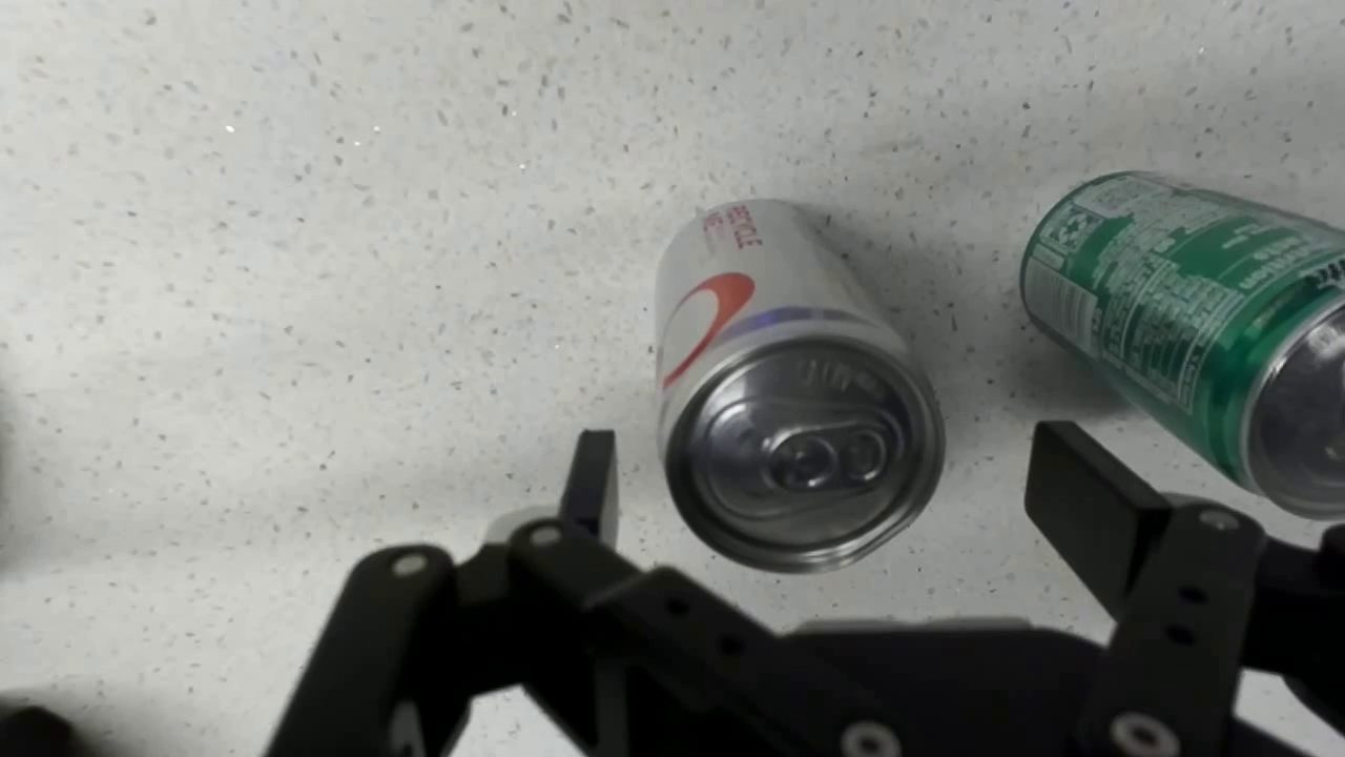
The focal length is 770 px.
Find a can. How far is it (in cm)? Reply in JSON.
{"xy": [801, 422], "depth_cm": 14.4}
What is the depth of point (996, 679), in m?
0.086
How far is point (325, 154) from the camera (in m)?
0.220
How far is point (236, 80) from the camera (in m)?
0.210
